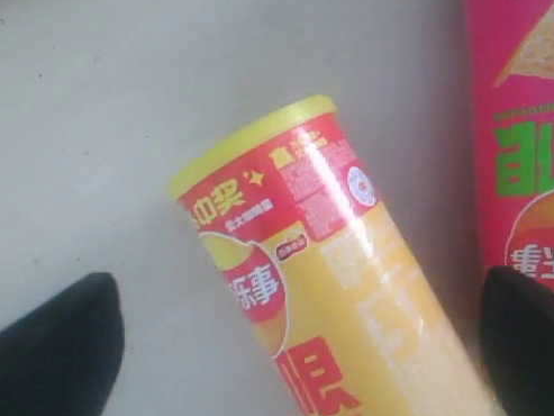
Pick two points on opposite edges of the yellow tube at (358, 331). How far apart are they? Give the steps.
Physical span ≈ 5.6 cm
Opposite edges: (281, 373), (432, 292)
Apparent span = √((432 − 281)² + (373 − 292)²) = 171 px
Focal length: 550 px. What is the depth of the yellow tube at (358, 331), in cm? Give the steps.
Depth = focal length × physical span / apparent span = 550 × 5.6 / 171 = 18.0 cm
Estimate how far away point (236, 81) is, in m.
0.242
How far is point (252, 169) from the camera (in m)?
0.165
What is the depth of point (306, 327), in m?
0.170
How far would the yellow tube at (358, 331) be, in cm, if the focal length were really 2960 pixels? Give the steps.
Depth = focal length × physical span / apparent span = 2960 × 5.6 / 171 = 96.9 cm
